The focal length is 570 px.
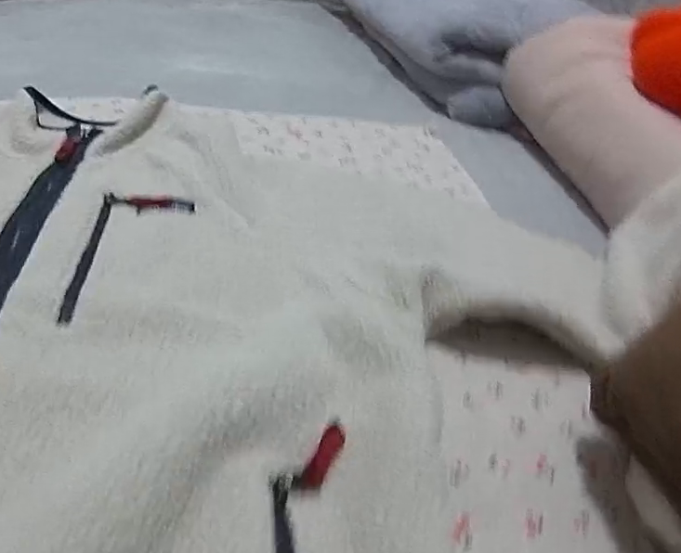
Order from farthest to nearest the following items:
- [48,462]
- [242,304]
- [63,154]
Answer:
[63,154]
[242,304]
[48,462]

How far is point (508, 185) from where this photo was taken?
64.1 cm

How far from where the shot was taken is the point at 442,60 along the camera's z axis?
790 mm

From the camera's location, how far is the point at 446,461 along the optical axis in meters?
0.29

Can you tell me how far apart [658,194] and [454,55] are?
0.40m

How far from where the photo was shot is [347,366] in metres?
0.32

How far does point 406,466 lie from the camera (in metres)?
0.27

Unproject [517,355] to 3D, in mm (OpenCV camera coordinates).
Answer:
(125, 49, 386)

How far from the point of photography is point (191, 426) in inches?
9.30

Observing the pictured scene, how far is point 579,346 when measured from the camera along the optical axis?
0.40 metres

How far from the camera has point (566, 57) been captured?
2.358ft

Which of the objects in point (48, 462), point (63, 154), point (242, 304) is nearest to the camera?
point (48, 462)

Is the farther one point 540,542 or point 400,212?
point 400,212

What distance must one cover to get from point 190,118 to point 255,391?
355 millimetres

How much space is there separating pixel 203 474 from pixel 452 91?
0.72 meters

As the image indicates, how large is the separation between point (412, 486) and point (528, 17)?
828 millimetres

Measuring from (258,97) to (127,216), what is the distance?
360mm

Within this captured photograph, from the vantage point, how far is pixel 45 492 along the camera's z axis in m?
0.20

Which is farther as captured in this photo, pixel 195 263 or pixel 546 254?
pixel 546 254

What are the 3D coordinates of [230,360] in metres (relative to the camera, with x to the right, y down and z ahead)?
(-0.055, 0.043, 0.285)

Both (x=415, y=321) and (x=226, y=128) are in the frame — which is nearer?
(x=415, y=321)

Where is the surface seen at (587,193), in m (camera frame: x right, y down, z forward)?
(0.302, -0.112, 0.651)

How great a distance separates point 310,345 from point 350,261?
109 millimetres
